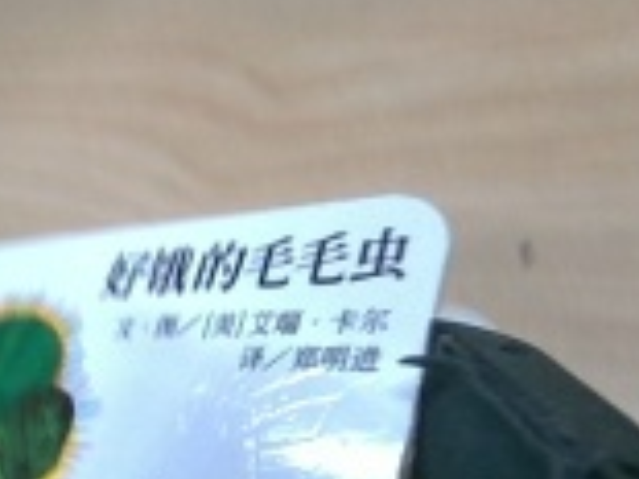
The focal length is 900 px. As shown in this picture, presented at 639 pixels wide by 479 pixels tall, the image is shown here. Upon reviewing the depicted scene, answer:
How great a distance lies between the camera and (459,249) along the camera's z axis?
0.164 meters

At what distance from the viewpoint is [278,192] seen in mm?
186

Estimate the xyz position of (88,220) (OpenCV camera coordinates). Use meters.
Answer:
(-0.053, -0.005, 0.202)

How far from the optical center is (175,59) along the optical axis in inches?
8.77

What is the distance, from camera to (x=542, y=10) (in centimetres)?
18.9

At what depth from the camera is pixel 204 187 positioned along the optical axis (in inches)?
7.65

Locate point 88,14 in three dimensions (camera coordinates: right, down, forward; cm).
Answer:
(-6.4, -6.3, 25.0)

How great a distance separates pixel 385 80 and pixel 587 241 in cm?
5.7

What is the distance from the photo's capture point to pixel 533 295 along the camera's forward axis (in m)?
0.154

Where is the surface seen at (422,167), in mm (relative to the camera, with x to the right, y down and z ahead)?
(18, -13, 177)

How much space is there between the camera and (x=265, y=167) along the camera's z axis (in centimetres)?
19.1

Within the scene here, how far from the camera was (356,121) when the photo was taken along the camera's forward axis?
19.0 centimetres

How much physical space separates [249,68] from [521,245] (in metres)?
0.082

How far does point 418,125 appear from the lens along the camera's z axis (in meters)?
0.183
